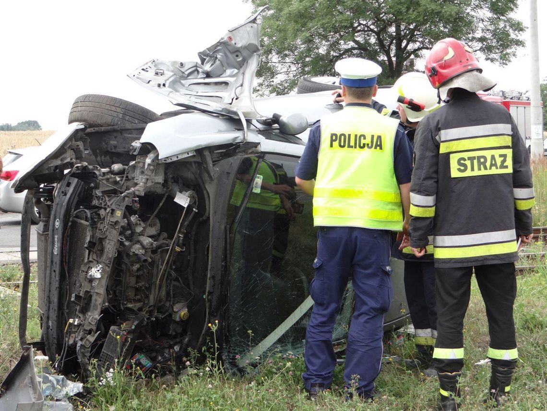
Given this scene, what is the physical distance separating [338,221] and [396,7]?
17311mm

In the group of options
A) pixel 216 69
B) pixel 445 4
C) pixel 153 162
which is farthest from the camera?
pixel 445 4

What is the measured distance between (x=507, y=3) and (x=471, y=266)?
2010 cm

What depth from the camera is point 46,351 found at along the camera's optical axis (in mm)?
3268

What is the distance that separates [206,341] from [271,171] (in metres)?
1.05

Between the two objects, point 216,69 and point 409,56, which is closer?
point 216,69

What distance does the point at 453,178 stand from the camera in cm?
286

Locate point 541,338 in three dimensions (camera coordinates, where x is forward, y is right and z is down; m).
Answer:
(3.79, 1.78, 0.88)

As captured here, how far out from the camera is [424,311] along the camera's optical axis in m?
3.63

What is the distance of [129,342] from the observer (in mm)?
3113

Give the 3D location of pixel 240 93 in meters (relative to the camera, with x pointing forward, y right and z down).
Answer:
(3.55, -0.21, -0.70)

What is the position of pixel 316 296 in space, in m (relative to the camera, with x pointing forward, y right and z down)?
(3.14, 0.24, 0.50)

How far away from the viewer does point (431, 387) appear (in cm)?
321

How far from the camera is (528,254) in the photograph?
249 inches

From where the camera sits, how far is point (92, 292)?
9.88 ft

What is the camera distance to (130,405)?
2.93 metres

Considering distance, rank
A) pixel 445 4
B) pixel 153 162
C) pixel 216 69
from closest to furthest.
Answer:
1. pixel 153 162
2. pixel 216 69
3. pixel 445 4

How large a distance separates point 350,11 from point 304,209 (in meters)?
18.0

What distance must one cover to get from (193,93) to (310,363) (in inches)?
68.9

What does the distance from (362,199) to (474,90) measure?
79 centimetres

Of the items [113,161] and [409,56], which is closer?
[113,161]

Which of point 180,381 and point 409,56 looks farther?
point 409,56

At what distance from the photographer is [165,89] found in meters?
3.44
